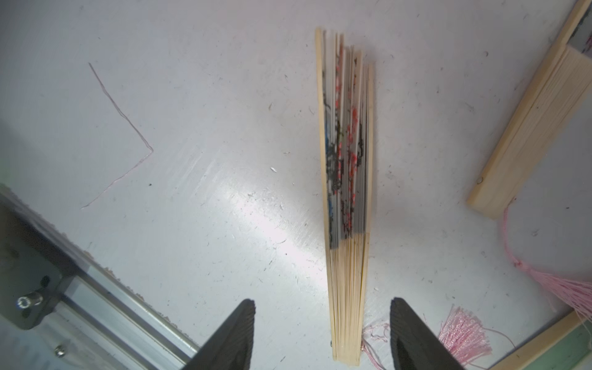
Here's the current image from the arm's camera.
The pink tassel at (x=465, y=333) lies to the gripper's right.
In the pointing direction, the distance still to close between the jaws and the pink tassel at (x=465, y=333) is 4 cm.
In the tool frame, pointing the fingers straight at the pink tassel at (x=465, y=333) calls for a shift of 13 cm to the right and 8 cm down.
